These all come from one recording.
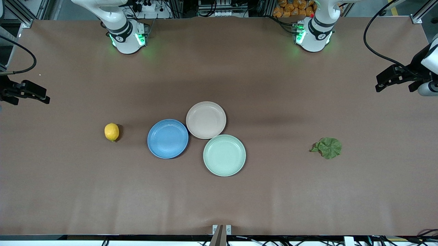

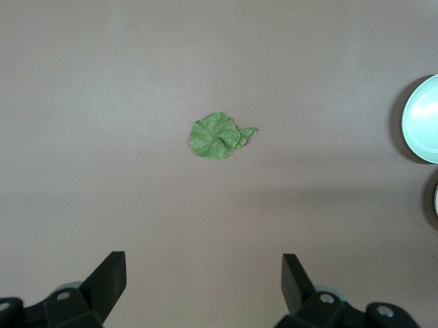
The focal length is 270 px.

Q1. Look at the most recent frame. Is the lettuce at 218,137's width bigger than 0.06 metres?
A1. yes

